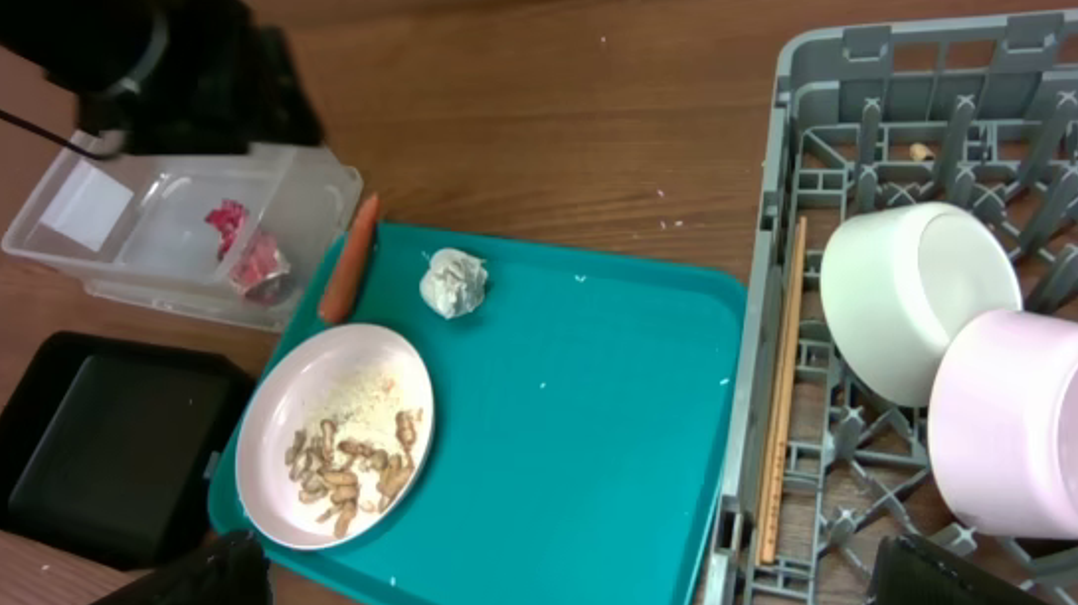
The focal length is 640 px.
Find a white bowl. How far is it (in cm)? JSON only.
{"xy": [329, 380], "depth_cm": 55.8}
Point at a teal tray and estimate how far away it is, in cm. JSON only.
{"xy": [531, 558], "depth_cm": 44.4}
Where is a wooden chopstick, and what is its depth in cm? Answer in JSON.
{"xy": [790, 315], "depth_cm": 44.1}
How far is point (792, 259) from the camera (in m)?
0.456
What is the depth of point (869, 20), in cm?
55.6
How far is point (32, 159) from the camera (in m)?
0.851
